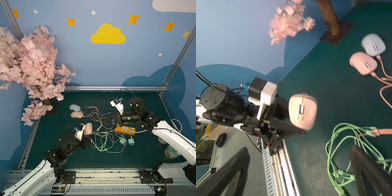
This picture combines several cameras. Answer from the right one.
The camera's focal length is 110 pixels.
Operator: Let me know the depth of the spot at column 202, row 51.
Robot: 526 mm, roughly.
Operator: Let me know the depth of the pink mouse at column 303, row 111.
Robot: 206 mm, roughly.
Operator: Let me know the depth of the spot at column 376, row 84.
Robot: 354 mm, roughly.
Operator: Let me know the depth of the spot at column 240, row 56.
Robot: 590 mm, roughly.
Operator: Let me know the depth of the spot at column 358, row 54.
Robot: 407 mm, roughly.
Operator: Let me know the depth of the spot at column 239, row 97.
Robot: 252 mm, roughly.
